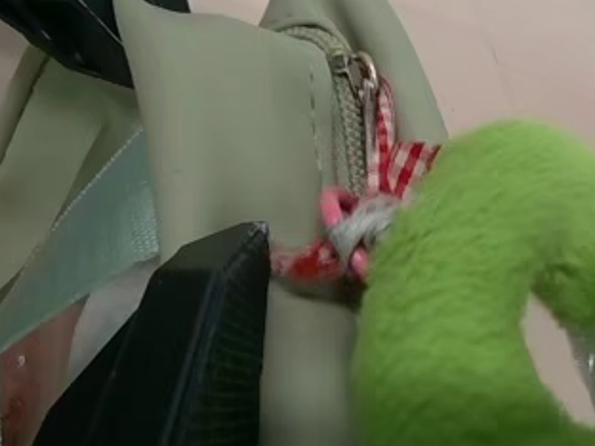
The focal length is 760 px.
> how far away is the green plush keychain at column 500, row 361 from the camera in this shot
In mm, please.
81 mm
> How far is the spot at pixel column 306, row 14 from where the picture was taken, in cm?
14.2 cm
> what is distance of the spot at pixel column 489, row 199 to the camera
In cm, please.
9.5 cm
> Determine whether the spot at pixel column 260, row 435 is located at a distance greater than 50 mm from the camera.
yes
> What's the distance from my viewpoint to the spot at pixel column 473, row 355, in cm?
8.1 cm
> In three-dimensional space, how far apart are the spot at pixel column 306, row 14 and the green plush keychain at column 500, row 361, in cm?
8.5 cm
